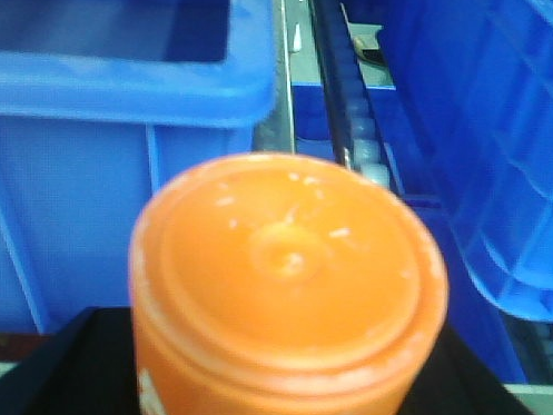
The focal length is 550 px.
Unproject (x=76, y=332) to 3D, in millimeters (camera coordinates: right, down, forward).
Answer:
(-34, 21, 93)

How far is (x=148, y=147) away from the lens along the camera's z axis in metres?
0.201

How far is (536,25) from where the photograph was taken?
0.282 metres

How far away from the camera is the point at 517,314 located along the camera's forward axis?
1.047ft

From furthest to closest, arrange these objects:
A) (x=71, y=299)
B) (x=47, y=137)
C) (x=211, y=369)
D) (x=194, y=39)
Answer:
(x=194, y=39) → (x=71, y=299) → (x=47, y=137) → (x=211, y=369)

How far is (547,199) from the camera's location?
277 millimetres

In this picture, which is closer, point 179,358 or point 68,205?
point 179,358

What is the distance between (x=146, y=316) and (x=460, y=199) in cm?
33.1

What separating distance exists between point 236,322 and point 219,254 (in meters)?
0.011

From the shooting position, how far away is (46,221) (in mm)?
236

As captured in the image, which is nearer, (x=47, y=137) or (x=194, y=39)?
(x=47, y=137)

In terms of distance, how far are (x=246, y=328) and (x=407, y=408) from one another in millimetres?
31

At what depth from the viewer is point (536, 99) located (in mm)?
282

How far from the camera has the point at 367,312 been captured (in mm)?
75

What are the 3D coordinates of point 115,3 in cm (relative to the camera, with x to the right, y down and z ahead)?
(-17.6, -22.3, 58.5)

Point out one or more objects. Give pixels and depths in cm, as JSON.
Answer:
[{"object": "orange cylinder", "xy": [286, 264], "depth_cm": 7.8}]

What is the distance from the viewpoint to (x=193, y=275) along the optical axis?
0.245ft
